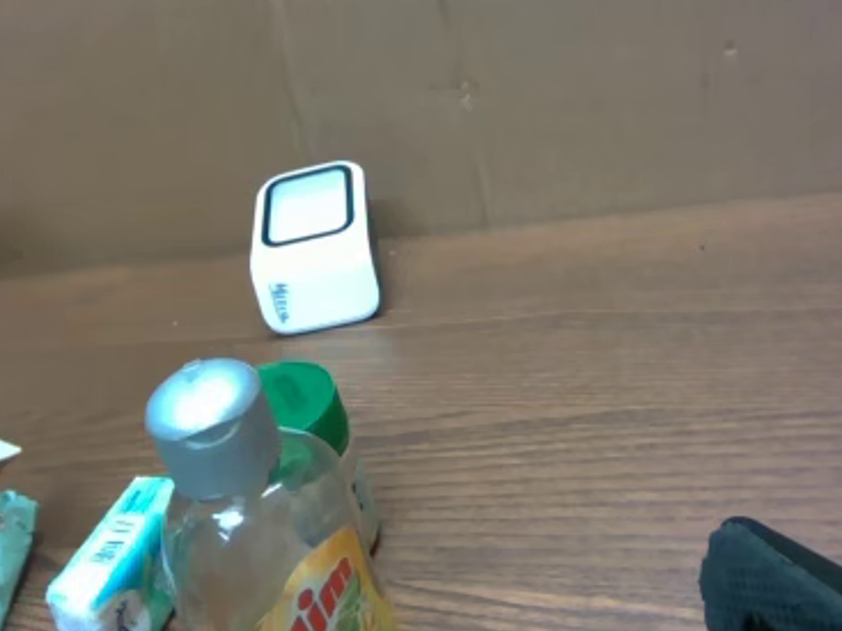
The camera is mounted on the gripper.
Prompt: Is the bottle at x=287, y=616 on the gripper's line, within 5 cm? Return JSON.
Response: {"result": false}

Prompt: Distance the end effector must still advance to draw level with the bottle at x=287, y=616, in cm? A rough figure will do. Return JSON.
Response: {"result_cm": 7}

